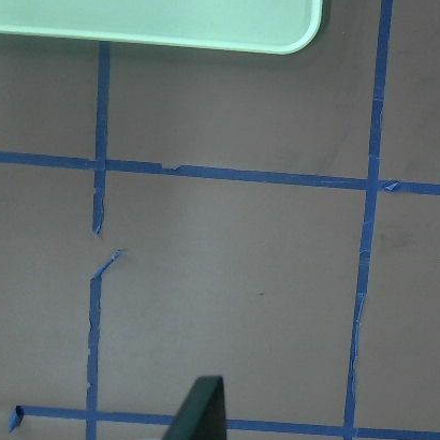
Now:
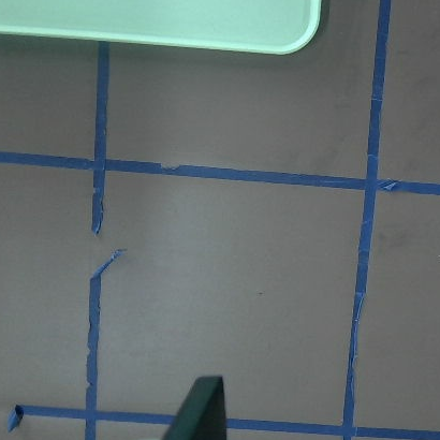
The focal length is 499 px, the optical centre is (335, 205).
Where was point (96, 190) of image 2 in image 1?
[96, 190]
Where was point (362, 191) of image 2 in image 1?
[363, 191]
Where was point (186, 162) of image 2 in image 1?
[186, 162]
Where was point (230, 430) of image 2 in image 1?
[230, 431]
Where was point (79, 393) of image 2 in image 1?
[80, 393]
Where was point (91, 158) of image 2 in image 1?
[92, 158]
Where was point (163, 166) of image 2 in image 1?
[164, 166]
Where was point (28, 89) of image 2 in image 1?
[29, 89]
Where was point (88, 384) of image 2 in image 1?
[89, 385]
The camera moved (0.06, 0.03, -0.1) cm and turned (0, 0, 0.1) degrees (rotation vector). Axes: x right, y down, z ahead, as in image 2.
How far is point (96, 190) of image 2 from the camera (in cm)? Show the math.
Match in image 1: (96, 190)
Lens distortion: small
Corrected for the turn = (96, 190) rotated by (0, 0, -0.1) degrees = (96, 190)
Disparity in x = 96 - 96 = 0 px, too small to triangulate
Depth by eye ~ 44.5 cm
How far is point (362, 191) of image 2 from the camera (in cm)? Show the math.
Match in image 1: (363, 191)
Lens distortion: small
Corrected for the turn = (363, 191) rotated by (0, 0, -0.1) degrees = (363, 191)
Disparity in x = 363 - 362 = 1 px, too small to triangulate
Depth by eye ~ 45.2 cm
